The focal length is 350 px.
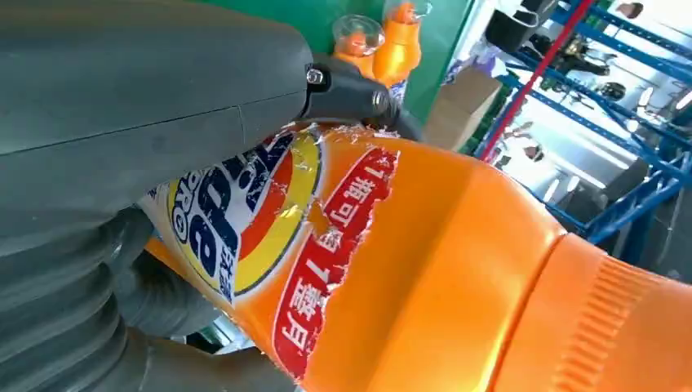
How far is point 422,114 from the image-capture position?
35.03 inches

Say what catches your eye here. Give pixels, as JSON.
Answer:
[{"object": "held bottle", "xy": [392, 270]}]
